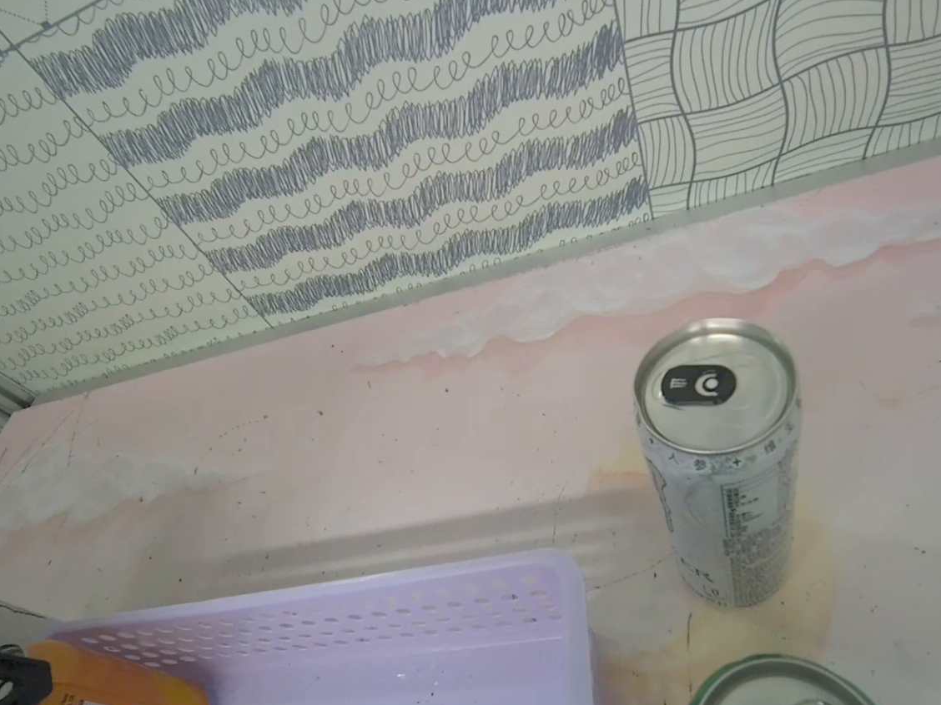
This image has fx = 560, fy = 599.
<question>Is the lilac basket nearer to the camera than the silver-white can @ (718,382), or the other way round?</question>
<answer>The silver-white can is the nearer one.</answer>
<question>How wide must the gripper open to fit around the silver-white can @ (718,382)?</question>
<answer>The silver-white can @ (718,382): about 1.9 inches.</answer>
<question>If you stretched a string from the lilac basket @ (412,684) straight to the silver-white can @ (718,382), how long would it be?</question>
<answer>Just about 9.5 inches.</answer>
